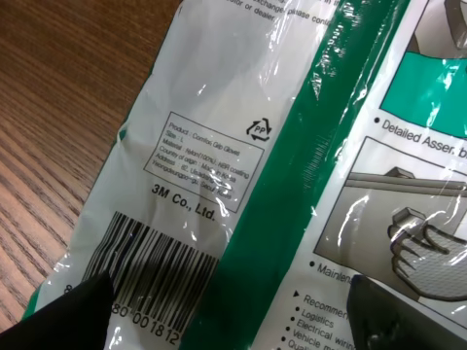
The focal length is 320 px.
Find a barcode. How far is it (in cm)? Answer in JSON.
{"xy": [161, 271], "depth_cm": 10.3}
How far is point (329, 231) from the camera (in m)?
0.099
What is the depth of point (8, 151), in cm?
13.8
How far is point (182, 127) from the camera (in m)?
0.108
